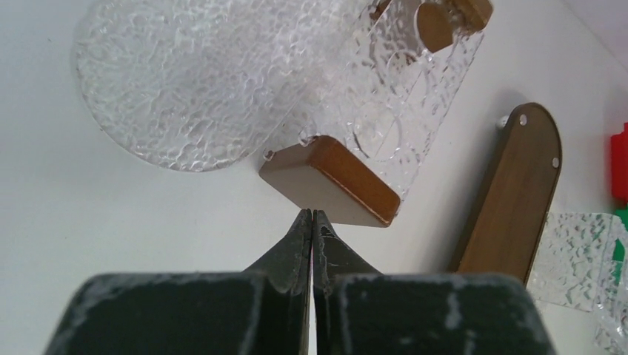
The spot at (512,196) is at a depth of 32 cm.
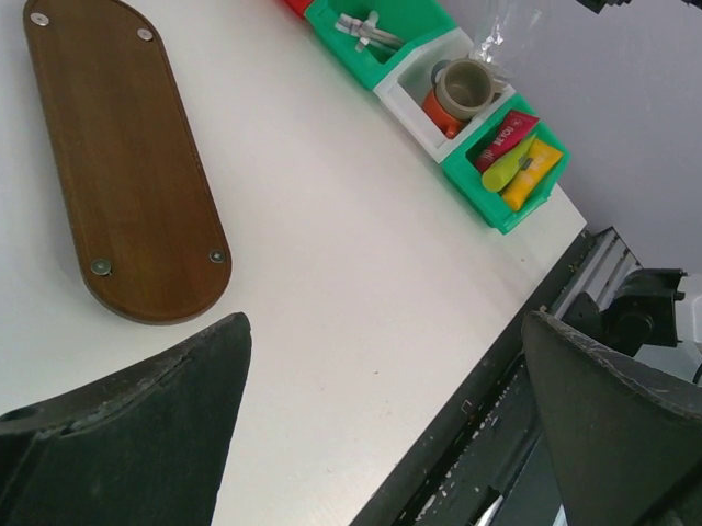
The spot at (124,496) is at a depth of 8 cm.
